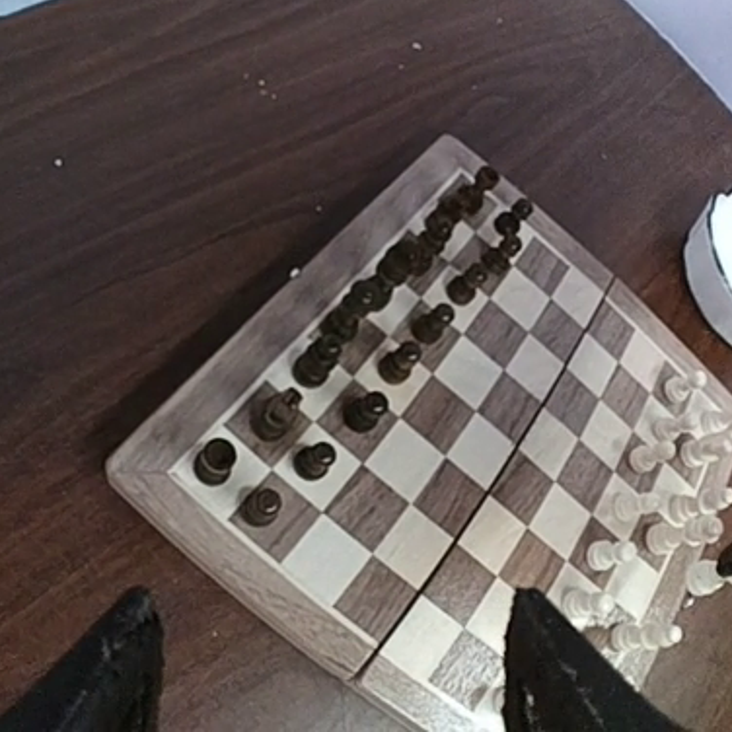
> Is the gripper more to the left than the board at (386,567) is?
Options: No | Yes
Yes
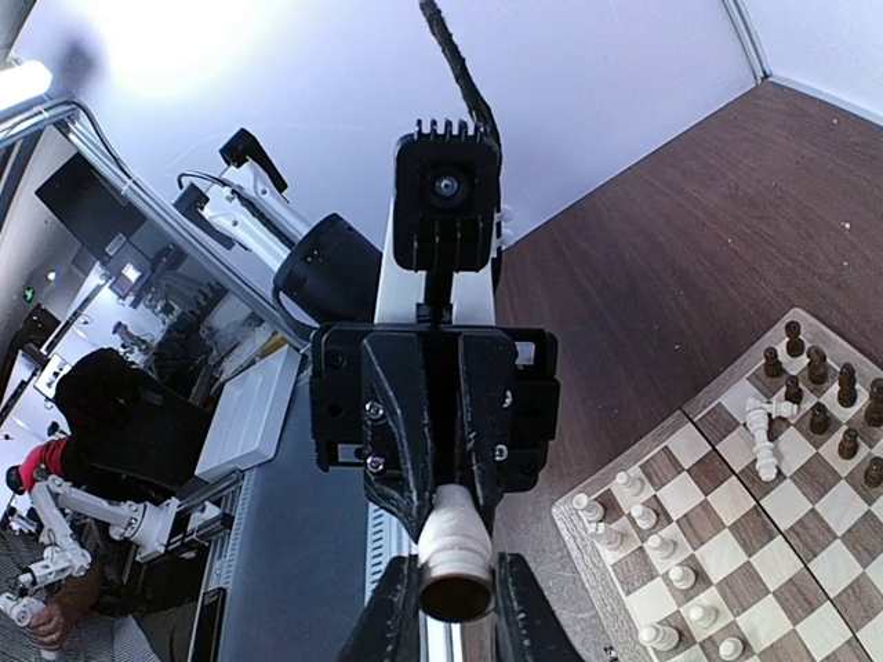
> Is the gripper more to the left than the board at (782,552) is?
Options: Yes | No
Yes
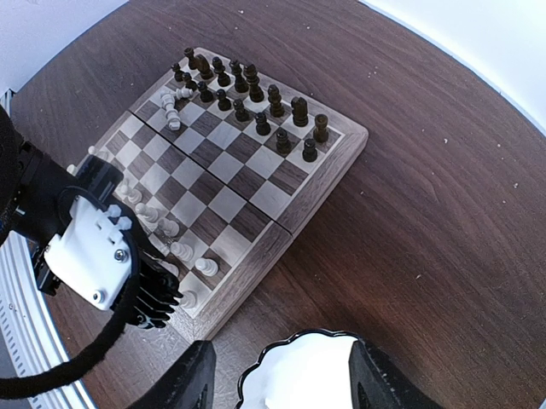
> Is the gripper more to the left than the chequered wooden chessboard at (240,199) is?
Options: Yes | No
No
